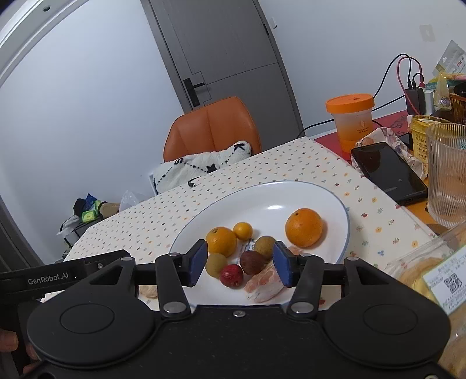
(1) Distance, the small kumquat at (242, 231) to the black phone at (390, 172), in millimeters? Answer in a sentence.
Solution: Taking depth into account, the small kumquat at (242, 231) and the black phone at (390, 172) are 229 millimeters apart.
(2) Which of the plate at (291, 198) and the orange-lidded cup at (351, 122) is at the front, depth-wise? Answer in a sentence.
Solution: Of the plate at (291, 198) and the orange-lidded cup at (351, 122), nearest the camera position is the plate.
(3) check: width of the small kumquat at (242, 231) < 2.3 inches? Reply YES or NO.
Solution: YES
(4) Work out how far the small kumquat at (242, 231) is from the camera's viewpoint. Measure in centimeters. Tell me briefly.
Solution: The depth of the small kumquat at (242, 231) is 26 centimeters.
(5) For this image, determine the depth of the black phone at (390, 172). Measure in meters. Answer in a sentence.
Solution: From the viewpoint of this photo, the black phone at (390, 172) is 0.26 meters away.
